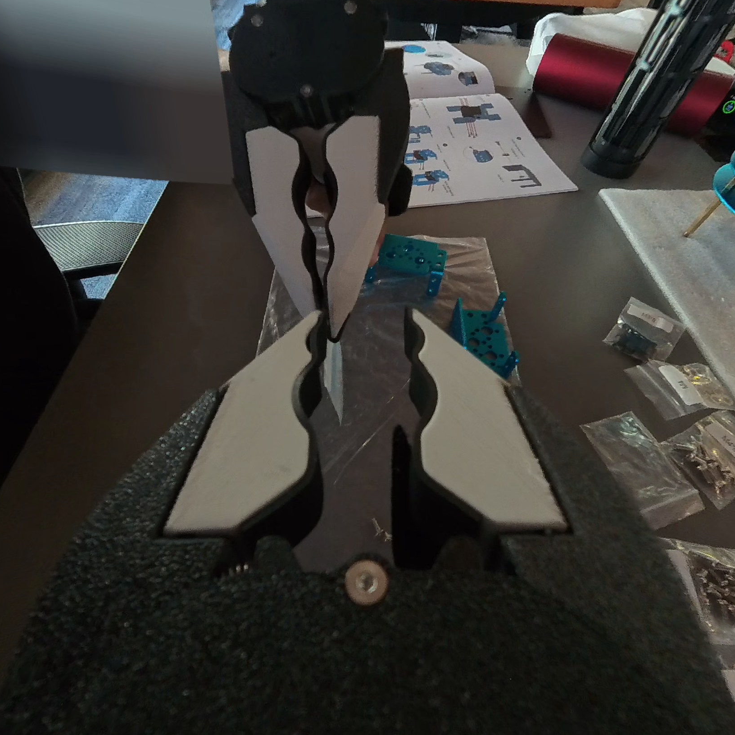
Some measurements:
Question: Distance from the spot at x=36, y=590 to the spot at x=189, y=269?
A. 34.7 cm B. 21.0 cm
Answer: B. 21.0 cm

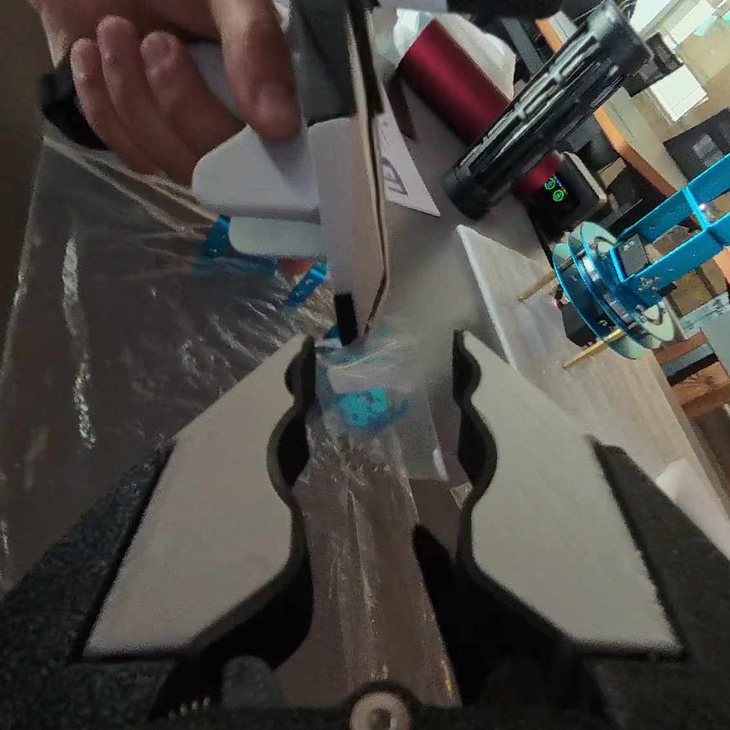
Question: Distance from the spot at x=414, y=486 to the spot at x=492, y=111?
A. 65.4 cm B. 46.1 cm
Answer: B. 46.1 cm

